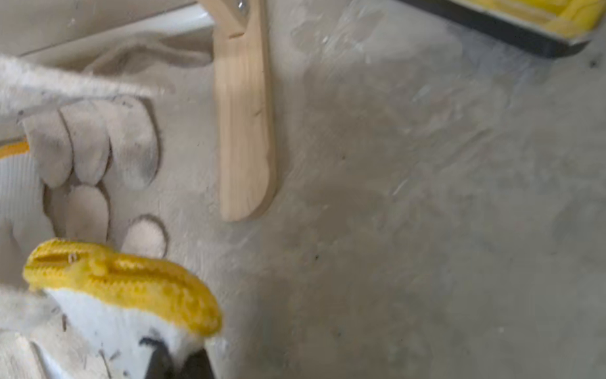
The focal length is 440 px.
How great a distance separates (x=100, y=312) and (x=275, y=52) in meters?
0.186

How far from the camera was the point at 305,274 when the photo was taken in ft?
0.776

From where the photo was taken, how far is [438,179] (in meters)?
0.233

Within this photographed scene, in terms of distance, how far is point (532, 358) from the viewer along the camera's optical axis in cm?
22.0

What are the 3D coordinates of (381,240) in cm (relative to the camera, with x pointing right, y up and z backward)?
(3.3, -2.1, -23.4)

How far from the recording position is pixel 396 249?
232 mm

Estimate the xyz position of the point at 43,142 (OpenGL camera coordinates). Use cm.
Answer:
(-17.3, 2.7, -26.4)

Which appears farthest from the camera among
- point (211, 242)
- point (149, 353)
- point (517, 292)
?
point (211, 242)

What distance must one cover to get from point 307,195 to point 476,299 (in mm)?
80

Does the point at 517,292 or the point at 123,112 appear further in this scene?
the point at 123,112

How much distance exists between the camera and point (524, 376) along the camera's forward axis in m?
0.219

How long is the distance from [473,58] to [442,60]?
0.013m

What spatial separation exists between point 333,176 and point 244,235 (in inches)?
2.14

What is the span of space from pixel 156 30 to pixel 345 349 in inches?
7.49

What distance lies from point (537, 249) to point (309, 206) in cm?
9.3

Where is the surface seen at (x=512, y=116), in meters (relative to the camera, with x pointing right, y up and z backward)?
(0.089, 0.033, -0.232)

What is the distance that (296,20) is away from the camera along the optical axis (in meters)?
0.255

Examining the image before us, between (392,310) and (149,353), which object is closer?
(149,353)

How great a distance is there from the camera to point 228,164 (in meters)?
0.237

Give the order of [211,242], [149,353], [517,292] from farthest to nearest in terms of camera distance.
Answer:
[211,242], [517,292], [149,353]

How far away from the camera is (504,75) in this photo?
23.5cm

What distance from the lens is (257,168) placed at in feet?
0.769

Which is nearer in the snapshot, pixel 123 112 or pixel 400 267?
pixel 400 267
